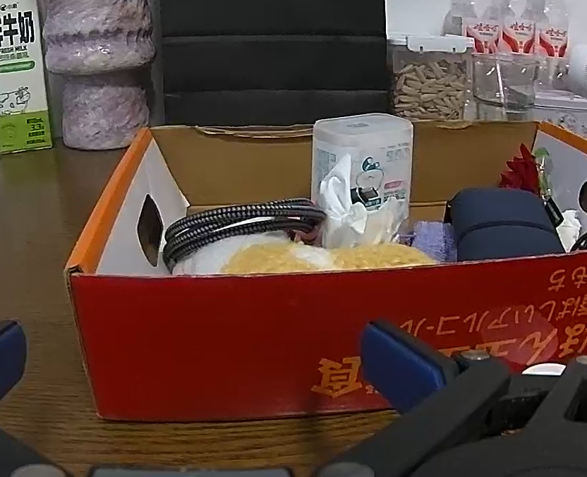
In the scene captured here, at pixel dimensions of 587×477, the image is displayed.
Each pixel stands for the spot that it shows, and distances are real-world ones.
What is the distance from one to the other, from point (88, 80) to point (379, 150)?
0.394 m

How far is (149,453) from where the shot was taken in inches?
7.55

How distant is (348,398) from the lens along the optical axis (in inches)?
8.20

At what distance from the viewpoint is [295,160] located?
40.2cm

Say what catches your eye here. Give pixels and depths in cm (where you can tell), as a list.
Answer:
- navy pouch [506, 224]: 30.8 cm
- coiled braided cable [241, 227]
- milk carton [15, 61]: 54.7 cm

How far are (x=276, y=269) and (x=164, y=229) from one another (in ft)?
0.444

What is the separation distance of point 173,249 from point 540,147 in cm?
30.3

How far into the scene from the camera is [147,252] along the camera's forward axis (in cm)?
26.3

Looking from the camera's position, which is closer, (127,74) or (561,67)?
(127,74)

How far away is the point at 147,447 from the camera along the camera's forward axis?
195 millimetres

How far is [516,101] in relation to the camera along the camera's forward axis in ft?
2.008

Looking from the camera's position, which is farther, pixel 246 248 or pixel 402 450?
pixel 246 248

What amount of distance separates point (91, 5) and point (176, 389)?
1.567ft

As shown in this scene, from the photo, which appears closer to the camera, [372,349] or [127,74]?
[372,349]

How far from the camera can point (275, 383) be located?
199 mm

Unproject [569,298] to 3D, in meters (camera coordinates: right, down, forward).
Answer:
(0.118, 0.027, 0.202)

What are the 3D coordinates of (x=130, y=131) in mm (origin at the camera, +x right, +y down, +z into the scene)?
(-192, -127, 598)

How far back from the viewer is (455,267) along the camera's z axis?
18.4 centimetres
